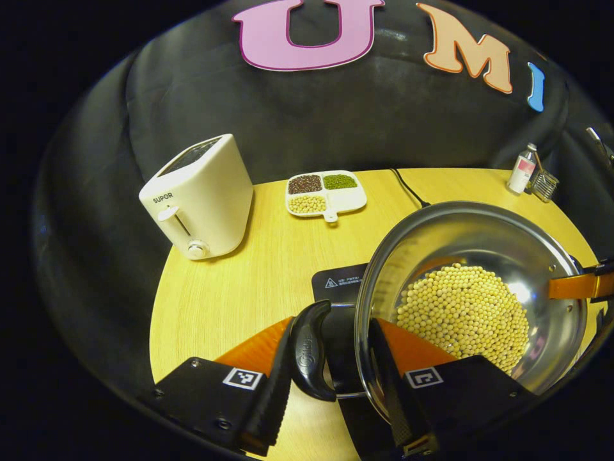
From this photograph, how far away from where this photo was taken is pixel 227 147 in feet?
0.968

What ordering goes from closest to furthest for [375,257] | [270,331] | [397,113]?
[270,331] < [375,257] < [397,113]

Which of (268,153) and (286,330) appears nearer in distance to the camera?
(286,330)

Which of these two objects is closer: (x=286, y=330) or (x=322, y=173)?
(x=286, y=330)

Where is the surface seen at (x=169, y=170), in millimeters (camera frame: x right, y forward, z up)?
(-208, 243, 100)

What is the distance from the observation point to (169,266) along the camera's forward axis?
30.8 centimetres

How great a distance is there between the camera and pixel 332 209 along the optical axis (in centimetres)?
35.0

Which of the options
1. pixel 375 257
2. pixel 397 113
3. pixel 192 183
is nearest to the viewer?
pixel 375 257

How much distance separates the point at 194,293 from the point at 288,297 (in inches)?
5.85

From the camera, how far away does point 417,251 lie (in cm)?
17.5

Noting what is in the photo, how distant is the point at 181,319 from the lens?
8.97 inches

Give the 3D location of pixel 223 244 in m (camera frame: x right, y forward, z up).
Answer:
(-0.124, 0.285, -0.022)

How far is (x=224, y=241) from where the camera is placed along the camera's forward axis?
283mm

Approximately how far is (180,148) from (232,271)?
353 mm

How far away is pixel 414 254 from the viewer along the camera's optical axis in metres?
0.175

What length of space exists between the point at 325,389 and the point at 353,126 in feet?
1.544

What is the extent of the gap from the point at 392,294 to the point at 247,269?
0.205 metres

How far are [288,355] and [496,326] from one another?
0.696 ft

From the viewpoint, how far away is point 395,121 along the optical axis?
363 millimetres

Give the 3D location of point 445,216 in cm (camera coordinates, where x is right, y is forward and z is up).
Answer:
(12.8, 15.9, 1.6)

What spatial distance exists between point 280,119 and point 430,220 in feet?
1.191

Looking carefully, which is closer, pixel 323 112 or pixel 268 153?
pixel 323 112

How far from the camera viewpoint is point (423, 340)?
8.8 centimetres
